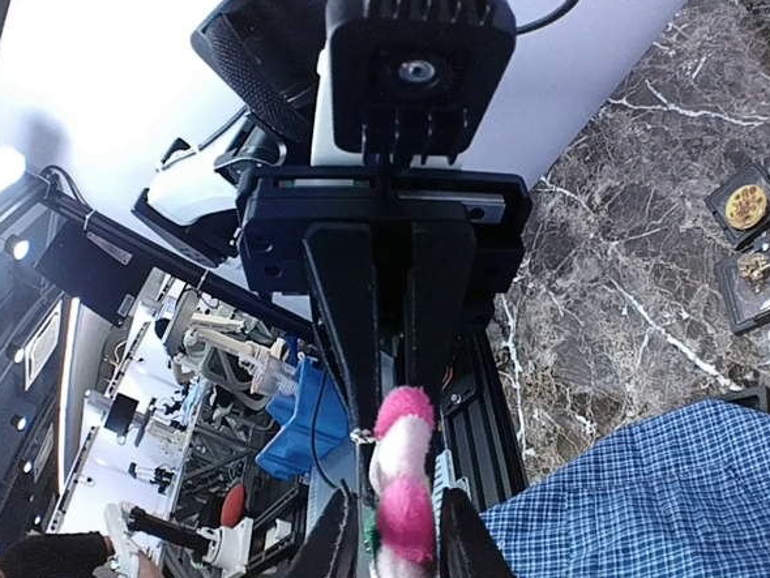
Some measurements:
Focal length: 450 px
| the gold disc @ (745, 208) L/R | Right. |
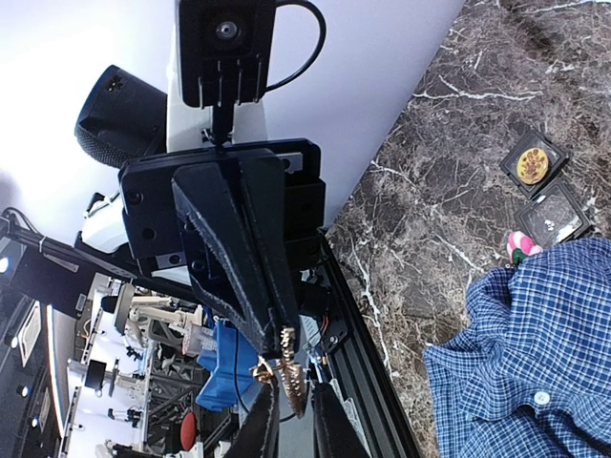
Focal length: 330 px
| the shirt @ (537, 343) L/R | Right. |
